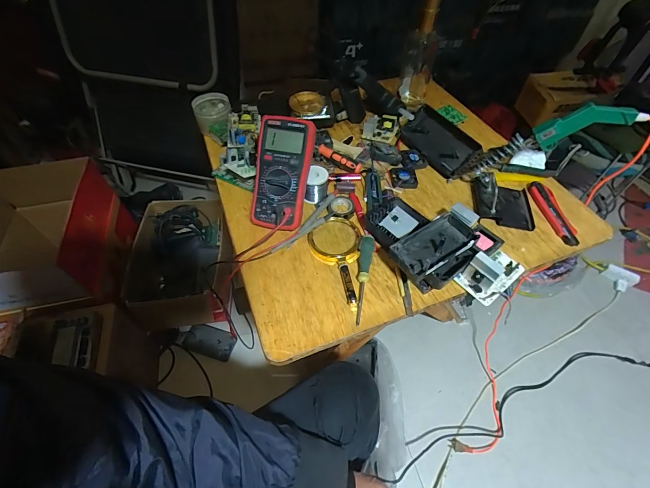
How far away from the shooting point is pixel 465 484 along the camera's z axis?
0.80 m

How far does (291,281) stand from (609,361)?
41.25 inches

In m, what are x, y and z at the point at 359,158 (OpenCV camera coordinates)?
(0.073, -0.180, 0.679)

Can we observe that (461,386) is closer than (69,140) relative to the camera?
Yes

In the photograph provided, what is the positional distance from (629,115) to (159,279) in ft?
3.75

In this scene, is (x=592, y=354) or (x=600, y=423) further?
(x=592, y=354)

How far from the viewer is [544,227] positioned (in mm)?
590

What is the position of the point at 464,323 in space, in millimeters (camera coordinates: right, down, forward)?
(450, 256, 1040)

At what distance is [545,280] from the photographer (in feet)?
3.60

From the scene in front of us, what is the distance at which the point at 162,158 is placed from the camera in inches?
44.38

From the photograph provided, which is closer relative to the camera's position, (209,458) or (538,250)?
(209,458)

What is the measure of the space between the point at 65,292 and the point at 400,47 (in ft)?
4.63

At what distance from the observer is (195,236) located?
105.0 cm

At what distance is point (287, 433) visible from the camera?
16.50 inches

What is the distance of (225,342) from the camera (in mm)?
996

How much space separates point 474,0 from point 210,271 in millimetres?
1413

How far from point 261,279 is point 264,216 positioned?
4.33 inches

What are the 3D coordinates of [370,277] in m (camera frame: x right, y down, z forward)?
(0.073, 0.054, 0.522)

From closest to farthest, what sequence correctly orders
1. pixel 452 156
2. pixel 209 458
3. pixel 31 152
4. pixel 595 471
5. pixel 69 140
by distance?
1. pixel 209 458
2. pixel 452 156
3. pixel 595 471
4. pixel 69 140
5. pixel 31 152

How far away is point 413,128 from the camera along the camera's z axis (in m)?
0.73

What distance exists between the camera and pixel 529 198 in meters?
0.63

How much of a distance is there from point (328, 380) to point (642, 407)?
97.1 centimetres

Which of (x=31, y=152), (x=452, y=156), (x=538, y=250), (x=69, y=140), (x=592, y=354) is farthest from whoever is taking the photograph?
(x=31, y=152)
